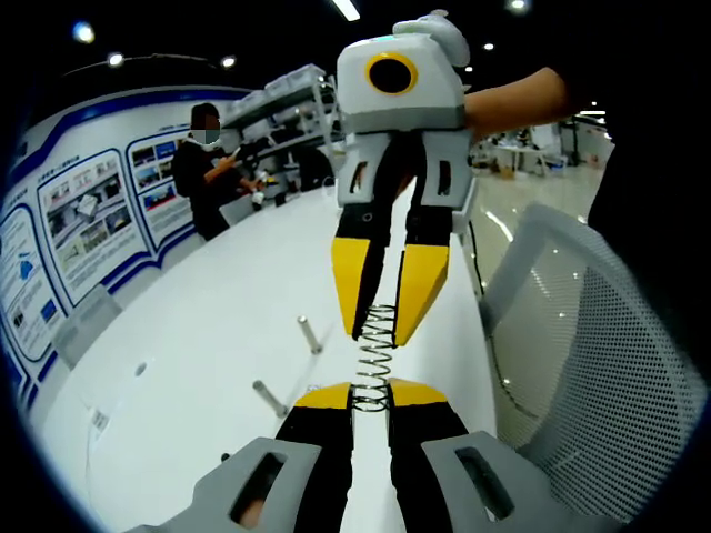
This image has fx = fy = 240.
closer to camera (the surface at [229, 402] vs the surface at [542, 174])	The surface at [229, 402]
closer to camera (the surface at [463, 422] vs the surface at [421, 254])	The surface at [421, 254]
closer to camera (the surface at [224, 358] vs the surface at [543, 169])	The surface at [224, 358]
